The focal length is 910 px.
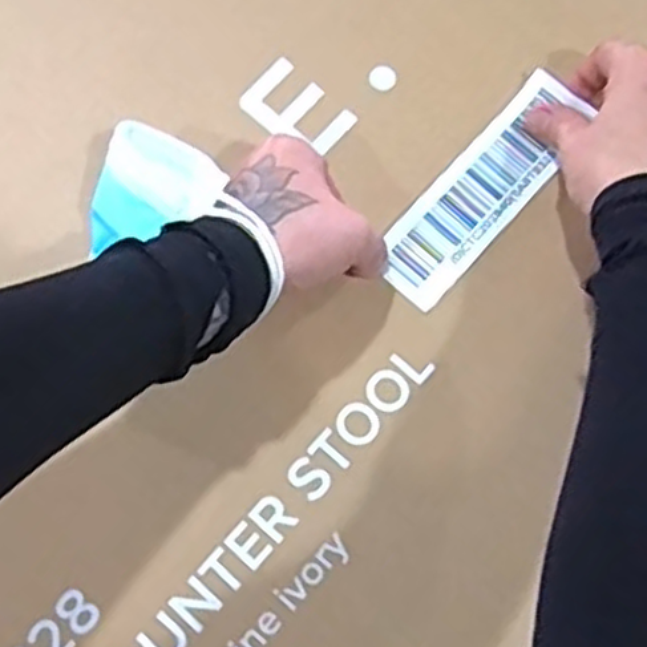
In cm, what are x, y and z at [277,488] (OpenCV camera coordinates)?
(-2.4, 8.4, 45.7)

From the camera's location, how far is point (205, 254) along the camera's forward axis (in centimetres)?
36.3

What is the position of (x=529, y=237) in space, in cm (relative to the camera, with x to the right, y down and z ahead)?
(11.2, -4.7, 49.7)

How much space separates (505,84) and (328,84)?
0.330 feet

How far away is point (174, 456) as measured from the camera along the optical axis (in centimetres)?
45.9

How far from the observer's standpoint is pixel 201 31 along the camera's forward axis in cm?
52.0

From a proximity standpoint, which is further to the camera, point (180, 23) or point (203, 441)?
point (180, 23)

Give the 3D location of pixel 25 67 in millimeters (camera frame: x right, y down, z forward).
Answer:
(-165, -142, 503)

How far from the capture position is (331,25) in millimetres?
529

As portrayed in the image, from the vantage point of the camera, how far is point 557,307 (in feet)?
1.591

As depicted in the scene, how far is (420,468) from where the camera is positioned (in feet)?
1.512

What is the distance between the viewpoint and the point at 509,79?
52.6 cm

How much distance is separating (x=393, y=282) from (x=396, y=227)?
0.099 feet

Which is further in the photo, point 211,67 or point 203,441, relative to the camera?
point 211,67

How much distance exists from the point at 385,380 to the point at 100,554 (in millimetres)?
170

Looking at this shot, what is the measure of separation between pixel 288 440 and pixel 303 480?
0.071 feet

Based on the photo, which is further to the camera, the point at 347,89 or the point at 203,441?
the point at 347,89

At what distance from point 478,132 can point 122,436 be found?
0.844ft

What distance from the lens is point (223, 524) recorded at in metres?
0.451

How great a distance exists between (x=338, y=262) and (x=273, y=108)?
0.137 metres

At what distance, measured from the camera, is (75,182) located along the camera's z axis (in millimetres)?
500
